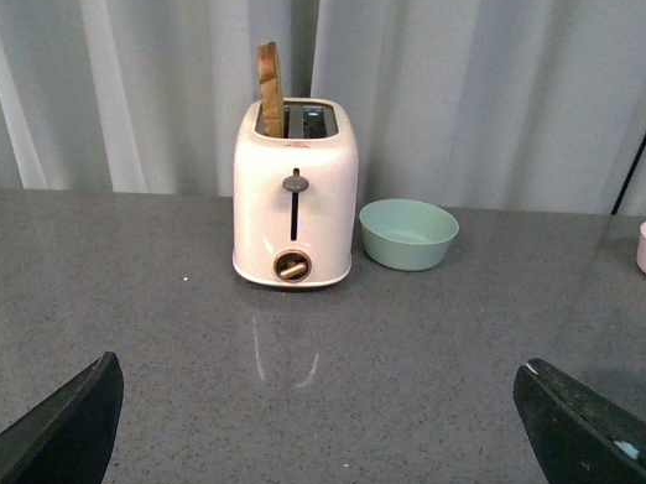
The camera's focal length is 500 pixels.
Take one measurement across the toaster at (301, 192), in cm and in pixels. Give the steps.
Actual size: about 12.2 cm
Opposite edges: (234, 192), (355, 193)
Size in pixels = sqrt((355 - 234)^2 + (193 - 192)^2) = 121 px
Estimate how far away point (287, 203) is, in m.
0.48
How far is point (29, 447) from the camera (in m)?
0.07
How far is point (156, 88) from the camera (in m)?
0.69
